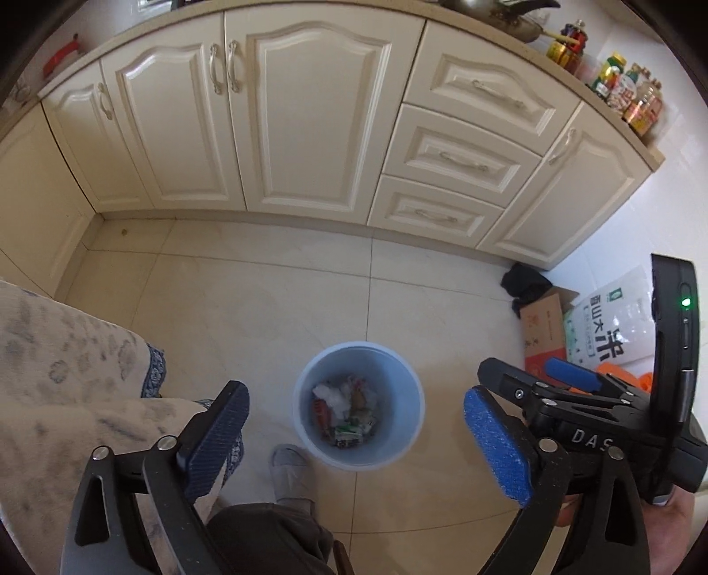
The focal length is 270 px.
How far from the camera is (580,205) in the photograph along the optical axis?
0.534 metres

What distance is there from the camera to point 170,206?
67.0 centimetres

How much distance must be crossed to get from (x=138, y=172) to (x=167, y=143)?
0.546ft

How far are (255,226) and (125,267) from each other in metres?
0.474

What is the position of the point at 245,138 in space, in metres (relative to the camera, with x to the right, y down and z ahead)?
(-0.236, -0.370, 0.482)

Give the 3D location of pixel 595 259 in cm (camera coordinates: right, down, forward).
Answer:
(77.1, -16.8, 64.8)

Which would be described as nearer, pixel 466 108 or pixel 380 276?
pixel 466 108

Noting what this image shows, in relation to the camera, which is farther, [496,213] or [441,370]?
[441,370]

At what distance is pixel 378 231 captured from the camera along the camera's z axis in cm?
80.1

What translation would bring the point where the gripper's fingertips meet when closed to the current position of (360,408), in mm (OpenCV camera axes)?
(11, 179, 470)

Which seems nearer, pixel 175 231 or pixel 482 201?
pixel 482 201

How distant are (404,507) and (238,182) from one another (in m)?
0.932

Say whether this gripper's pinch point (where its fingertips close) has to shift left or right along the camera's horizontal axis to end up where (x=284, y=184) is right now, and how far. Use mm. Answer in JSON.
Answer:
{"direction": "left", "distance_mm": 174}

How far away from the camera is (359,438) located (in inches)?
23.44

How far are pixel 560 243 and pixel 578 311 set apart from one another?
0.714 ft

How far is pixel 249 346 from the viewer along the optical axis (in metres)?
0.672

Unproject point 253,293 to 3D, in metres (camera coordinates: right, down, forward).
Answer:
(-0.277, -0.050, 0.728)

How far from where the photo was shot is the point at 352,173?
0.577m

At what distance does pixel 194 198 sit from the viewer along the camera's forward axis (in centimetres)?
65.0

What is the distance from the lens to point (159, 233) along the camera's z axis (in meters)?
0.746

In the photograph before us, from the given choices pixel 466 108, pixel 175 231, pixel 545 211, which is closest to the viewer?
pixel 466 108

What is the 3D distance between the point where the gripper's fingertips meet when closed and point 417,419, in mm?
404

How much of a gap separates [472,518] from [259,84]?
115.5 cm

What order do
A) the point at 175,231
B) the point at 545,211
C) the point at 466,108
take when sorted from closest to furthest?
the point at 466,108 < the point at 545,211 < the point at 175,231

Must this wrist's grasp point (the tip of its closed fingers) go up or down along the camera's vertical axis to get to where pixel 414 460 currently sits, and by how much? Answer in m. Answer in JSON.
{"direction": "down", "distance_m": 0.351}

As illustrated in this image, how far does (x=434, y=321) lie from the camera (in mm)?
800

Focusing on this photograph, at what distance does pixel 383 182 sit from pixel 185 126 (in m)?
0.480
